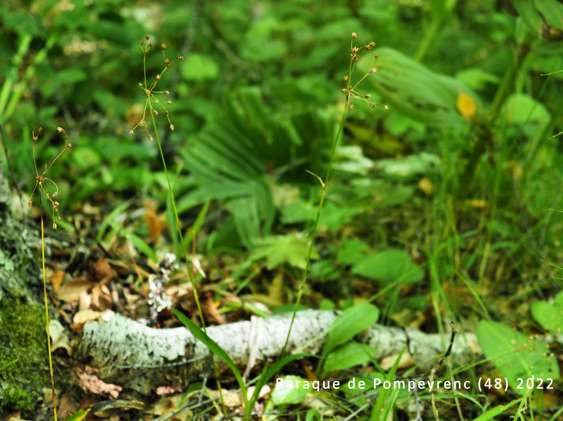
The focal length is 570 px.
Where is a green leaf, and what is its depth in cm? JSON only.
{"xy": [415, 89], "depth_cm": 70.2}
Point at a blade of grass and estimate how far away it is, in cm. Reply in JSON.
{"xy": [214, 350], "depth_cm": 45.1}
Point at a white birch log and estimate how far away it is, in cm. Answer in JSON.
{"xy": [191, 358], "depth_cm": 50.7}
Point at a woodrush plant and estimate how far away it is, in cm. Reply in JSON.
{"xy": [143, 124], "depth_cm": 41.4}
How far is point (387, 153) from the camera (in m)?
0.896
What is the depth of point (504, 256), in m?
0.692
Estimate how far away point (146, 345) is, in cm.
49.4
